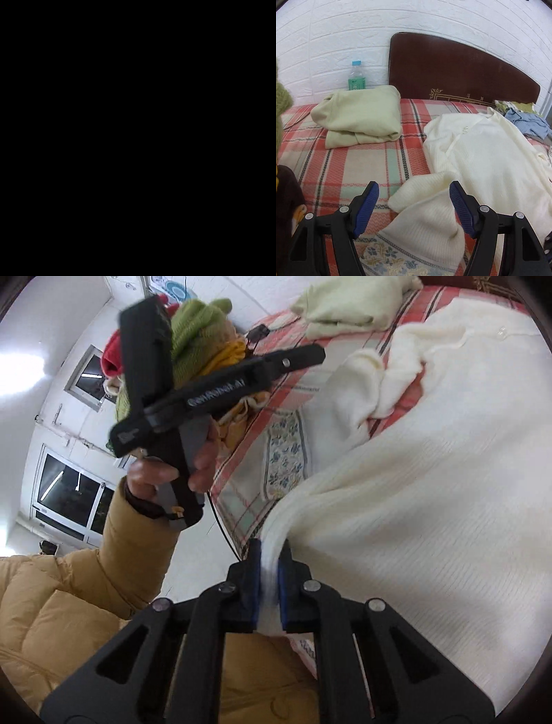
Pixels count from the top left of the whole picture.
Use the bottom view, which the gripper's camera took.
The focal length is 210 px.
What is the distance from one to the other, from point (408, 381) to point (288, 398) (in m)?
0.179

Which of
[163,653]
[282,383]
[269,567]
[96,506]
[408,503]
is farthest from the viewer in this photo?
[96,506]

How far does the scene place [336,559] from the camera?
0.134 m

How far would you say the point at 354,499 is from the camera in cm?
13.8

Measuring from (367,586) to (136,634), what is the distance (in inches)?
5.33

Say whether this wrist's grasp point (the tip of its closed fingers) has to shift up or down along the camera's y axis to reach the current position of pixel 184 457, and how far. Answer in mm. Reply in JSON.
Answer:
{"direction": "up", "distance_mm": 66}

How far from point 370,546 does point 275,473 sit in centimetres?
14.9

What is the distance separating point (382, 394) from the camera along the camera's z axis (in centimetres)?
16.6

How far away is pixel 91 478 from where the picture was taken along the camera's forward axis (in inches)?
71.04

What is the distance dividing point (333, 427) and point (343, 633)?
0.644ft

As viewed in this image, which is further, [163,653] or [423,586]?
[423,586]

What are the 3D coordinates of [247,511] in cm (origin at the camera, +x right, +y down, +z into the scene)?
(-2.5, 2.2, 26.0)

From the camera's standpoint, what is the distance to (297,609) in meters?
0.072

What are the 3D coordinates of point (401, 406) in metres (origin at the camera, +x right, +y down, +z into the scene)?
(0.132, -0.085, 0.166)

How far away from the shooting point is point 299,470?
8.85 inches

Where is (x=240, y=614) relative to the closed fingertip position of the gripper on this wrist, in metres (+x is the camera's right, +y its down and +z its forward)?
(-0.011, 0.009, -0.059)

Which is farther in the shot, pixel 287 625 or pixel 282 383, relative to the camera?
pixel 282 383

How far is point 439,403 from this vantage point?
131mm

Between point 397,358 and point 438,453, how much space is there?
110 millimetres

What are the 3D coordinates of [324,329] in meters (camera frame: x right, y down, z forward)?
(0.094, -0.273, 0.268)

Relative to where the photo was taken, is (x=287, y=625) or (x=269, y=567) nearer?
(x=287, y=625)

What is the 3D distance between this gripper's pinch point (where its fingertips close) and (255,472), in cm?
16.2

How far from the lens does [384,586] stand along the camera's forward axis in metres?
0.118

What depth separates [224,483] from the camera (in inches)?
12.60

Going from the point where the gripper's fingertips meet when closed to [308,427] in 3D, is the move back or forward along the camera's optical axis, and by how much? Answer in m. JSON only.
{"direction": "forward", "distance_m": 0.109}

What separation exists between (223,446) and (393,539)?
11.08 inches

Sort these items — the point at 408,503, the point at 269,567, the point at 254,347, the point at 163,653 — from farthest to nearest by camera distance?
the point at 254,347
the point at 408,503
the point at 269,567
the point at 163,653
